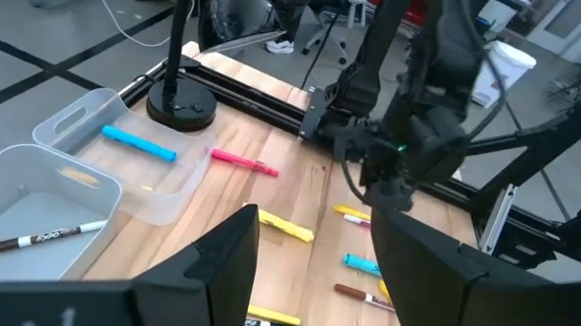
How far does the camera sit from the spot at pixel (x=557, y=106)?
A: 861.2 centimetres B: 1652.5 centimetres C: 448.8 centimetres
C
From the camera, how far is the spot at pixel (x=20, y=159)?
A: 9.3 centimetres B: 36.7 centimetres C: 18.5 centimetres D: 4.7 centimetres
B
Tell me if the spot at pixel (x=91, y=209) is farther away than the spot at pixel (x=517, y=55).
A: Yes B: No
B
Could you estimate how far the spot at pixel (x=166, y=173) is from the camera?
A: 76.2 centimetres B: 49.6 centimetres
B
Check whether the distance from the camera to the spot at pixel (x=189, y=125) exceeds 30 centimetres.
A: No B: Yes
B
